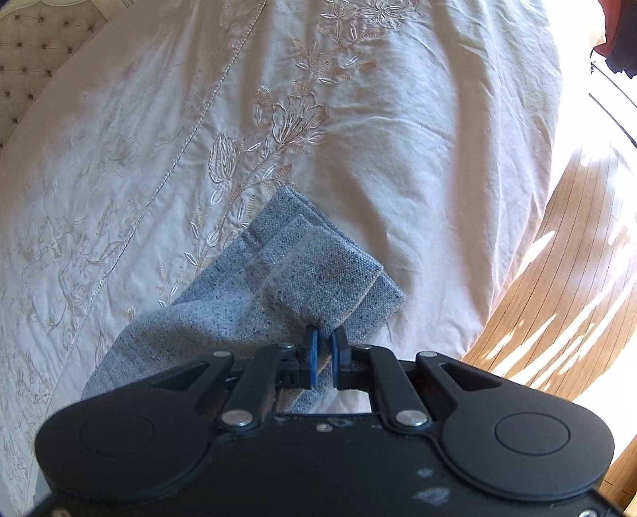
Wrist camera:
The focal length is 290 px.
closer one (point x=518, y=344, point x=139, y=168) = Point x=139, y=168.
point x=89, y=312 depth (from camera) = 283 millimeters.
point x=317, y=141 depth (from camera) = 240 millimeters.
depth at point x=401, y=311 = 214 millimeters.
depth reading for point x=467, y=81 = 199 millimeters.
